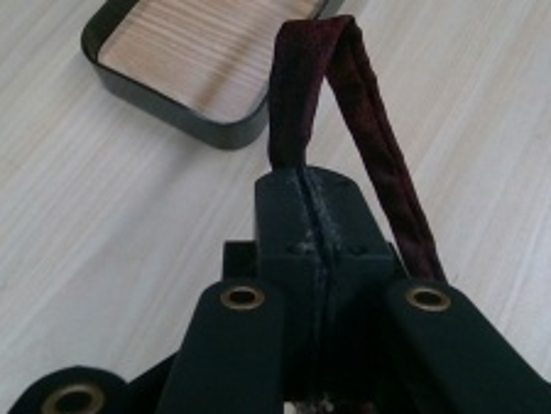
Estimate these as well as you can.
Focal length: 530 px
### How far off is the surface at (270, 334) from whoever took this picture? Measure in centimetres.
The surface at (270, 334) sits about 6.7 centimetres away.

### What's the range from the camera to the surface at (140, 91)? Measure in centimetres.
25.2 centimetres from the camera.

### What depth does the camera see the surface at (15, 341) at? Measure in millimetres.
I'd say 236 millimetres.

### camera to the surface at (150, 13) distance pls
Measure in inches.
Looks like 11.1 inches.

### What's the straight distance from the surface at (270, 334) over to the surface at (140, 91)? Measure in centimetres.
About 20.9 centimetres apart.

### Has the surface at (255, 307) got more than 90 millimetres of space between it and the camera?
No.

